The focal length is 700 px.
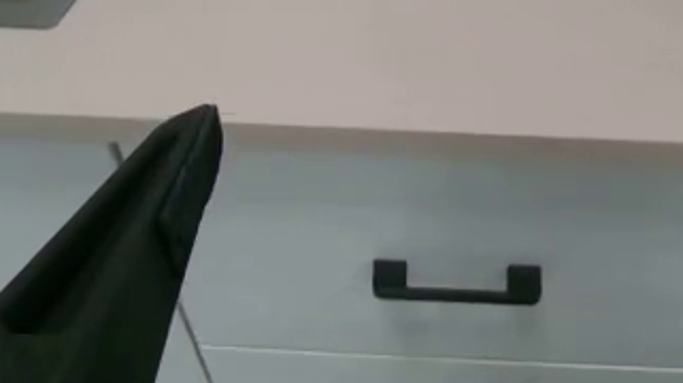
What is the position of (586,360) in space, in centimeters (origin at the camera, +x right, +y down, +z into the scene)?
(17.2, 11.9, 47.3)

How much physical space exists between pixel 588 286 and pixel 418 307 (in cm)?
10.8

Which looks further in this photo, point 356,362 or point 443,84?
point 356,362

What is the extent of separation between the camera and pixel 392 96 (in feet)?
1.098

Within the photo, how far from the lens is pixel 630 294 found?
408 mm

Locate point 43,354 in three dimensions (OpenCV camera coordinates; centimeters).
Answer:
(-3.2, 1.8, 8.2)

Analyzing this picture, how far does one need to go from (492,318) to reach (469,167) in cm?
14.4

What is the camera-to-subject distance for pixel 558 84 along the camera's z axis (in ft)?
1.099

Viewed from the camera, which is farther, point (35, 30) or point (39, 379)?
point (35, 30)

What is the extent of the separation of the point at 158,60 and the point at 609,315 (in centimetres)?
30.8

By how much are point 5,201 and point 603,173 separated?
31.8 cm

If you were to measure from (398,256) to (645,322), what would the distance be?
0.560 feet

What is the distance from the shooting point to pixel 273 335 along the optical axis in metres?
0.485

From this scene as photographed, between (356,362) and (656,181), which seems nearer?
(656,181)

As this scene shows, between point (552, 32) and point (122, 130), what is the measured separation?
22.5 cm

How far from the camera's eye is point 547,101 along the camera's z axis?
32.6 cm

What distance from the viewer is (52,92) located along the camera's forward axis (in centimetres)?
35.1

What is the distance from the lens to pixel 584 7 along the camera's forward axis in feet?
1.250

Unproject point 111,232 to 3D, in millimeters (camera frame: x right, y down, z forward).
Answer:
(-31, 6, 102)

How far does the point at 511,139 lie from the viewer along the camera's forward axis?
31.3 centimetres

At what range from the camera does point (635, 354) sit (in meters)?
0.459

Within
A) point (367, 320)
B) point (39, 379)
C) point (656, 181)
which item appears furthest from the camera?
point (367, 320)

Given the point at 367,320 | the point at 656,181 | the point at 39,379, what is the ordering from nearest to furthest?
the point at 39,379
the point at 656,181
the point at 367,320
